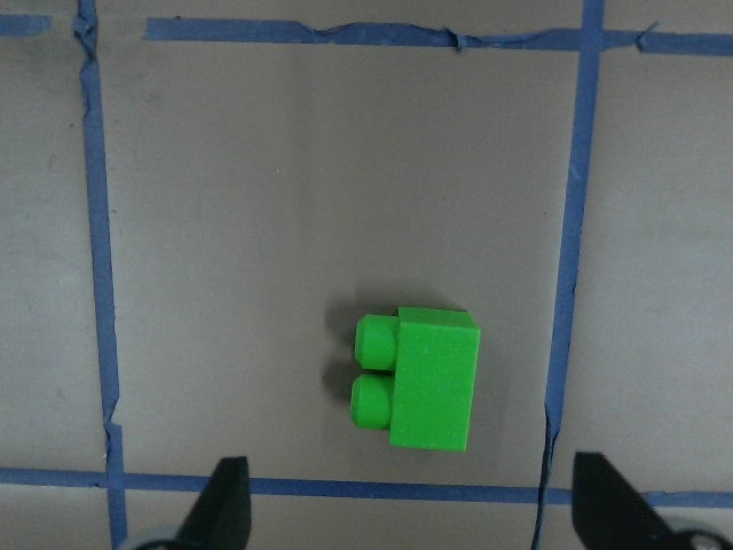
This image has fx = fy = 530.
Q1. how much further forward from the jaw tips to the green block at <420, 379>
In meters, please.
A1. 0.090

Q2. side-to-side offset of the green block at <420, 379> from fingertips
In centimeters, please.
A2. 1.2 to the right

